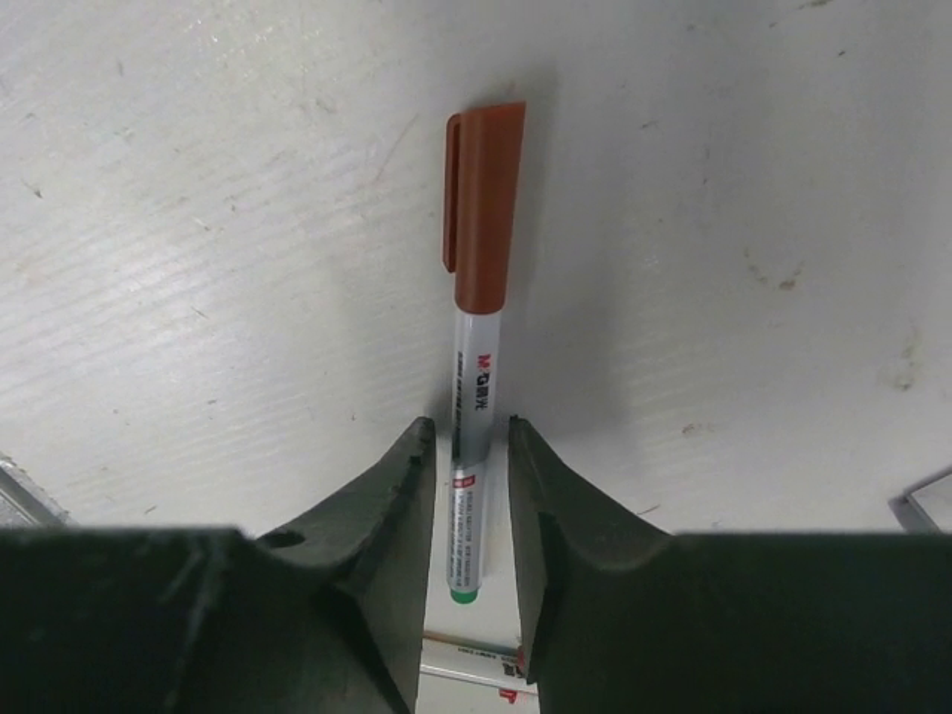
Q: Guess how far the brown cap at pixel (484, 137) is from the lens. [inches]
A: 4.1 inches.
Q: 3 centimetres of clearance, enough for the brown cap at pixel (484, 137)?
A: Yes.
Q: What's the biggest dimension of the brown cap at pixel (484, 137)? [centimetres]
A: 4.1 centimetres.
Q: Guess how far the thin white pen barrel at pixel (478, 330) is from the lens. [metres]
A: 0.128 metres.
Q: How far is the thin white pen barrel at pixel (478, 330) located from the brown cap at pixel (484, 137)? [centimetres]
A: 4.1 centimetres.
